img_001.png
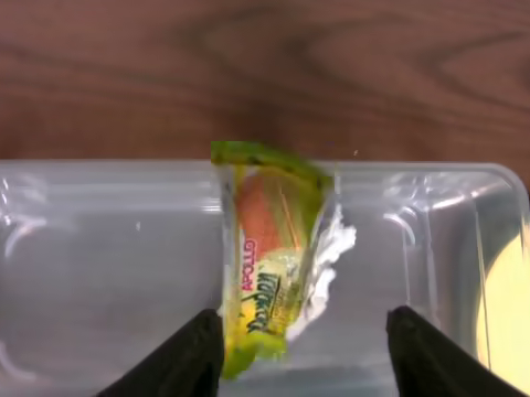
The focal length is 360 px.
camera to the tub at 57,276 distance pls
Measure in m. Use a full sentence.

The tub at 57,276 is at a depth of 0.255m.

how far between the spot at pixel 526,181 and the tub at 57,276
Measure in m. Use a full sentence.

The distance from the spot at pixel 526,181 to the tub at 57,276 is 0.361m.

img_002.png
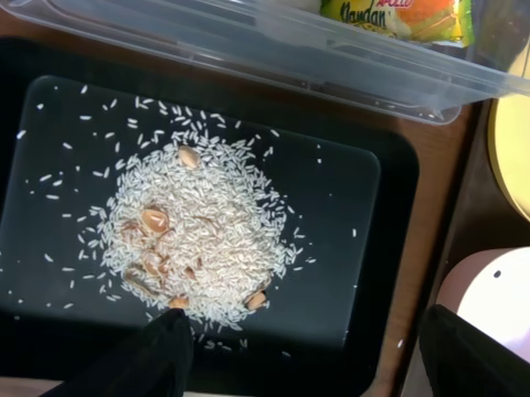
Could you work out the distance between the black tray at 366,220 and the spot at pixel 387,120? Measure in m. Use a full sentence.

The estimated distance from the spot at pixel 387,120 to the black tray at 366,220 is 0.080m.

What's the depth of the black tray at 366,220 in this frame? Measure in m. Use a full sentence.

The black tray at 366,220 has a depth from the camera of 0.272m.

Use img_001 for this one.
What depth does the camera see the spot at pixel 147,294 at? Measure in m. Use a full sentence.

Relative to the camera, the spot at pixel 147,294 sits at a depth of 0.255m.

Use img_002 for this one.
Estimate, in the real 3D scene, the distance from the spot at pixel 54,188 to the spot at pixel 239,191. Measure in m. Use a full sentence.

The distance from the spot at pixel 54,188 to the spot at pixel 239,191 is 0.120m.

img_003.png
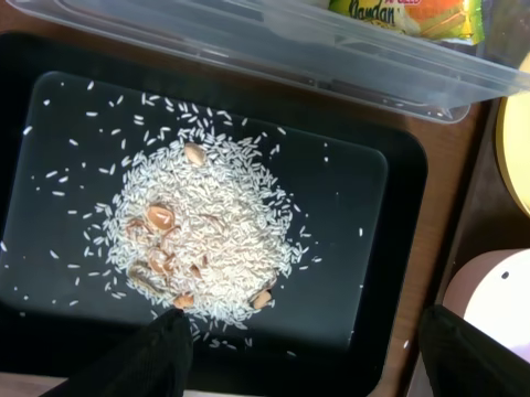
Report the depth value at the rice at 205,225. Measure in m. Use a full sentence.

The rice at 205,225 appears at a camera distance of 0.254m.

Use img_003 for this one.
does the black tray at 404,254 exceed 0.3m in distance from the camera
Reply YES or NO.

NO

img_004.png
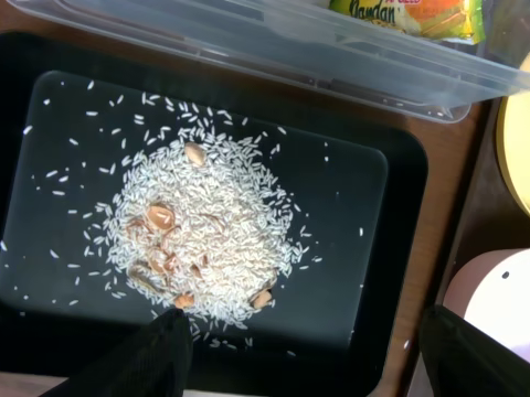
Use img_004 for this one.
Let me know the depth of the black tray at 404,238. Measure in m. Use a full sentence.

From where the picture was taken, the black tray at 404,238 is about 0.241m away.

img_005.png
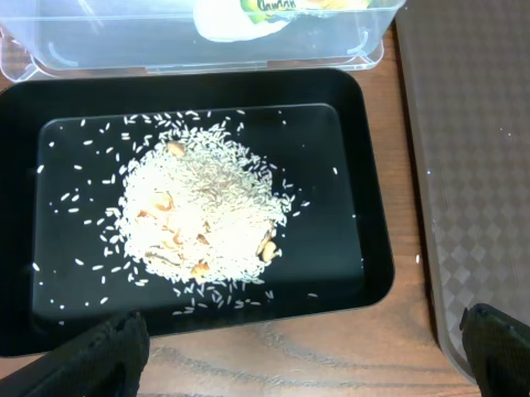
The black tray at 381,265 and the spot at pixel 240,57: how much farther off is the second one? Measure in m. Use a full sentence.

Along the optical axis, the spot at pixel 240,57 lies beyond the black tray at 381,265 by 0.047m.

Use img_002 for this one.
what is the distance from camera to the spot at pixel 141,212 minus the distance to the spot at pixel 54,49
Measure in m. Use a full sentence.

The spot at pixel 141,212 is farther from the camera than the spot at pixel 54,49 by 0.036m.

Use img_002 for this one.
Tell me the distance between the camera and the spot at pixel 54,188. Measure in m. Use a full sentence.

The distance between the camera and the spot at pixel 54,188 comes out to 0.250m.

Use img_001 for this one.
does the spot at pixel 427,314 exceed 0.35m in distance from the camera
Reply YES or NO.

NO

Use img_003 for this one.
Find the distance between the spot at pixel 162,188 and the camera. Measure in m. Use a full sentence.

In camera coordinates, the spot at pixel 162,188 has a depth of 0.253m.

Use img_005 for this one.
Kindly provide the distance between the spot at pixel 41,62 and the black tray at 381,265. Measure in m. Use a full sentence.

Measured point to point, the spot at pixel 41,62 and the black tray at 381,265 are 0.320m apart.

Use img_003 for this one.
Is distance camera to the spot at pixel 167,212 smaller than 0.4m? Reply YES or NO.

YES

